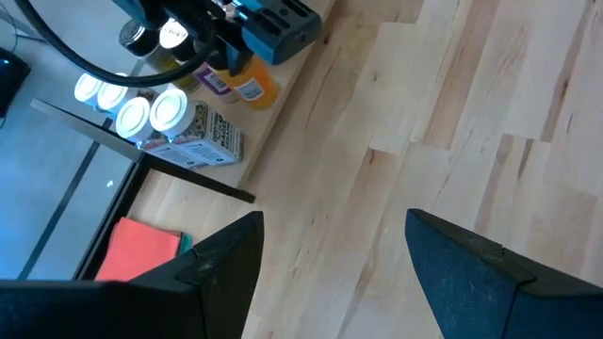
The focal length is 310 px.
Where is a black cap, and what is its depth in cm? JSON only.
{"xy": [138, 39], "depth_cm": 34.8}
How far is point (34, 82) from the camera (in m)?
2.339
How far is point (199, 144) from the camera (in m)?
0.313
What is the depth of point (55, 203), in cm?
180.8
